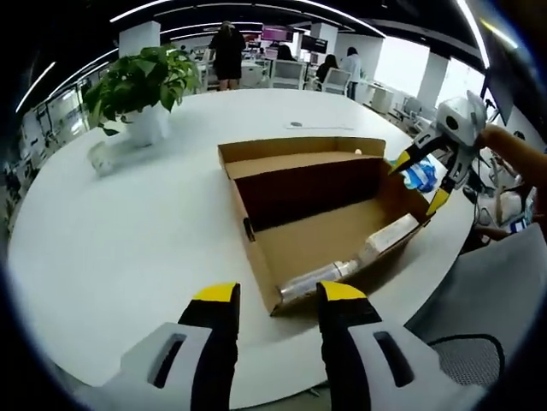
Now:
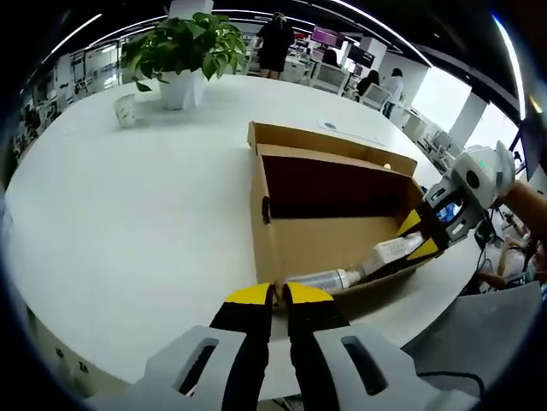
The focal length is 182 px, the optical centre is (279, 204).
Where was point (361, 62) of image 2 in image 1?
[316, 49]
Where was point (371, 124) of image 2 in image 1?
[336, 110]
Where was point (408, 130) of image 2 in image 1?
[375, 104]
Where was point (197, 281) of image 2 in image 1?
hidden
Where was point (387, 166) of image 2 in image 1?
[358, 152]
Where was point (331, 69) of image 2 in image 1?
[287, 64]
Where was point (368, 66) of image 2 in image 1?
[323, 51]
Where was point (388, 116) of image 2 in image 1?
[353, 96]
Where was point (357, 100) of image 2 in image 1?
[320, 88]
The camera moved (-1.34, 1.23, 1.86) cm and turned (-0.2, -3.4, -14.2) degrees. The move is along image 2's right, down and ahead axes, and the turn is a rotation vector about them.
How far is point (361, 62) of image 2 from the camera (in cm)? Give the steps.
In image 1: (316, 49)
Lens distortion: too large to triangulate
Estimated depth ≈ 263.6 cm
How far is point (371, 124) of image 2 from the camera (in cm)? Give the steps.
In image 1: (336, 110)
Lens distortion: too large to triangulate
Estimated depth ≈ 73.1 cm
